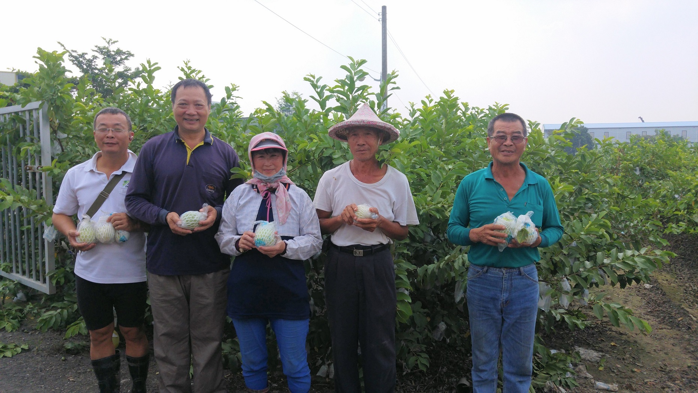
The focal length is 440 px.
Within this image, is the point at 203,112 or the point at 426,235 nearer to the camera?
the point at 203,112

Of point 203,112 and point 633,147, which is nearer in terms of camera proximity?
point 203,112

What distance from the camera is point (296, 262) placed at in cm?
244

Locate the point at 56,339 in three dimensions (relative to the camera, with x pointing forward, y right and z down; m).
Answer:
(3.99, -2.65, 1.29)

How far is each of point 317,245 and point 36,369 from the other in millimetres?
2782

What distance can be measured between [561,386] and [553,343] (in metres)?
1.05

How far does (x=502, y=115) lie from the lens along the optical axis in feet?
7.85

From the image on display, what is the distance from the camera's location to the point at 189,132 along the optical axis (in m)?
2.53

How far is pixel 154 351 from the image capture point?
8.21 feet

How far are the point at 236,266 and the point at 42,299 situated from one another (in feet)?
11.4

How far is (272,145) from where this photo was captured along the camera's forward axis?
2389mm

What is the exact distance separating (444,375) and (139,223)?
2.37 meters

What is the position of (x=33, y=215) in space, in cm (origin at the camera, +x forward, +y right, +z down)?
(373, -268, 16)

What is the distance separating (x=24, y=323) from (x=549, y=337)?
5190mm

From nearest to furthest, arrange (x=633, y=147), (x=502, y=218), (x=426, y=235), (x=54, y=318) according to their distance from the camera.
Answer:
(x=502, y=218), (x=426, y=235), (x=54, y=318), (x=633, y=147)

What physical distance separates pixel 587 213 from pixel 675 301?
8.79 feet

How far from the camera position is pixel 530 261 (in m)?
2.37

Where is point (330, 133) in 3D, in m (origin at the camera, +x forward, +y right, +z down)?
(2.68, -0.11, -0.38)

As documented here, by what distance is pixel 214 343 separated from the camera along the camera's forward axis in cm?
255

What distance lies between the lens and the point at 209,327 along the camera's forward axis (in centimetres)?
254

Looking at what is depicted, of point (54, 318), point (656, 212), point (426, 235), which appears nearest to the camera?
point (426, 235)

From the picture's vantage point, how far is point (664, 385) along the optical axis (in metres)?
3.45

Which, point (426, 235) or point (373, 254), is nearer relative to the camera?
point (373, 254)
